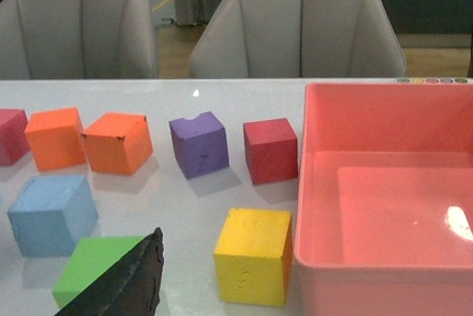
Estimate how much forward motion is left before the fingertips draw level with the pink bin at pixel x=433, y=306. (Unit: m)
about 0.144 meters
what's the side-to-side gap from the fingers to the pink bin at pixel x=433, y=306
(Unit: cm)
right by 9.8 centimeters
